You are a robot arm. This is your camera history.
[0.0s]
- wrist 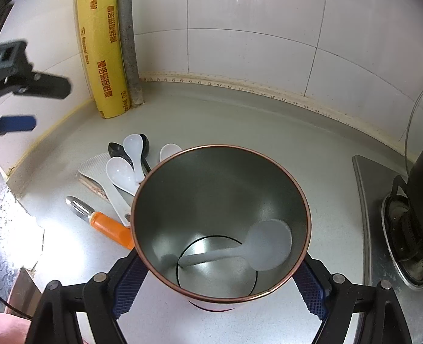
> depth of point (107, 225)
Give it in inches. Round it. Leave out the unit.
8
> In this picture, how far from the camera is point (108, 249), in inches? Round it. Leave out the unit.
7
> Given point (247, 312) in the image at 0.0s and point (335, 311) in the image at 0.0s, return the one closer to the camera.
point (335, 311) in the image at 0.0s
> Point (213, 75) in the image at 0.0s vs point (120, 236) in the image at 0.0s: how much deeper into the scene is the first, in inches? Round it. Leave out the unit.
9
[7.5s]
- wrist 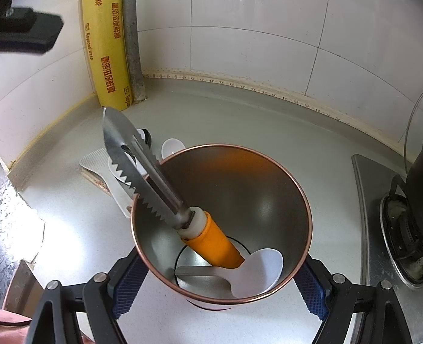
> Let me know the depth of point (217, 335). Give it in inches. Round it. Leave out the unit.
5
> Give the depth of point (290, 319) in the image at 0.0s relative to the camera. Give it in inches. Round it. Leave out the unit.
5
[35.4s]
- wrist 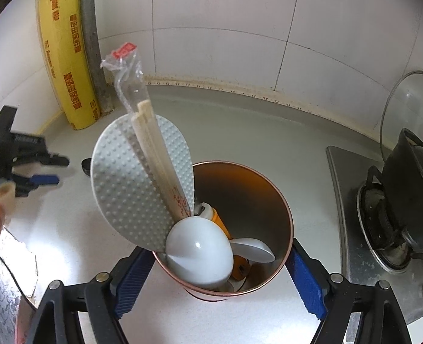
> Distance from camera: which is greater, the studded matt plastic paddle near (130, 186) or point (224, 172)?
point (224, 172)
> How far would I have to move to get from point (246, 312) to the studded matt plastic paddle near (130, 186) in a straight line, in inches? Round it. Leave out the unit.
8
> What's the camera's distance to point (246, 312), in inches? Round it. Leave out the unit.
7
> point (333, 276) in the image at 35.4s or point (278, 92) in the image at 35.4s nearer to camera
point (333, 276) in the image at 35.4s
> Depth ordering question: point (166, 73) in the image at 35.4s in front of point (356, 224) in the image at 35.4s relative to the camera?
No
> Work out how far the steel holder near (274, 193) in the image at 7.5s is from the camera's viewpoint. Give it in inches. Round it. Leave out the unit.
5
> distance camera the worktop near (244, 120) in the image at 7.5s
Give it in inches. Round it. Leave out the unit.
15
